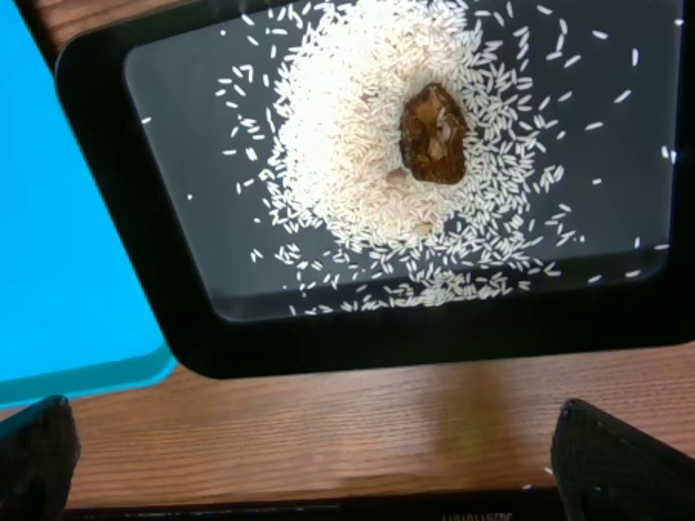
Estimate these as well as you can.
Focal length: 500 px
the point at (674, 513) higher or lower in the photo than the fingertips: Lower.
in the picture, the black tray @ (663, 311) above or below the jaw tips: Above.
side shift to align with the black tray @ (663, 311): Right by 170 millimeters.
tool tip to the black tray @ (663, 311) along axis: 135 millimeters.
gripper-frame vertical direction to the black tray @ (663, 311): Down.
